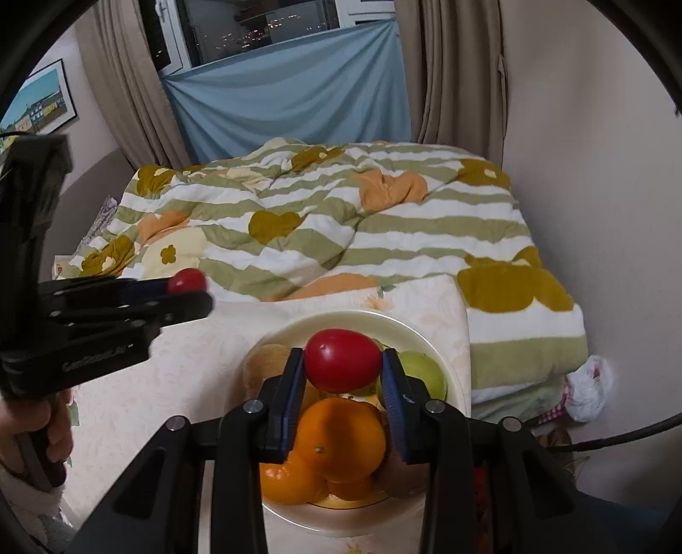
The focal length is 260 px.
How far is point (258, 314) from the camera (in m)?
0.306
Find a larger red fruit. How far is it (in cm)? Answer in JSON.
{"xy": [342, 360], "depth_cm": 10.5}
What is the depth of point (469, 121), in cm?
92.9
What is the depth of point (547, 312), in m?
0.320
